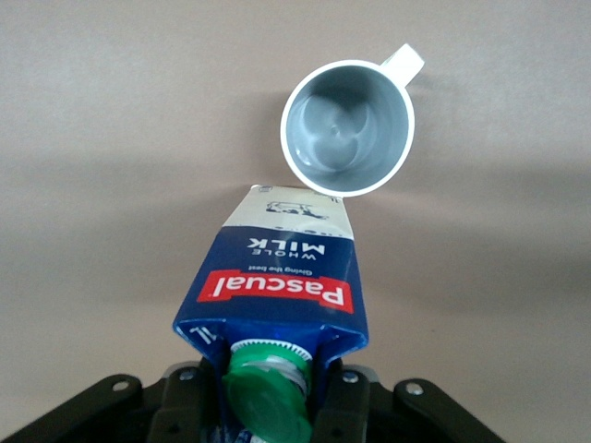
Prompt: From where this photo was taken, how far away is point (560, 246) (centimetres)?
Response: 33.6 centimetres

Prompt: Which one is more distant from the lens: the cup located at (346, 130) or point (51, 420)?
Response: the cup located at (346, 130)

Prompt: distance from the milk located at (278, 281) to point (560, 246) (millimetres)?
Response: 327 millimetres

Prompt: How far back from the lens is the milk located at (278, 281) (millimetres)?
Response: 132 millimetres

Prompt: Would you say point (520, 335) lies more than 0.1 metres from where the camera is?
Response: yes

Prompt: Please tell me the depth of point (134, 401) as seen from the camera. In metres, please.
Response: 0.107 metres

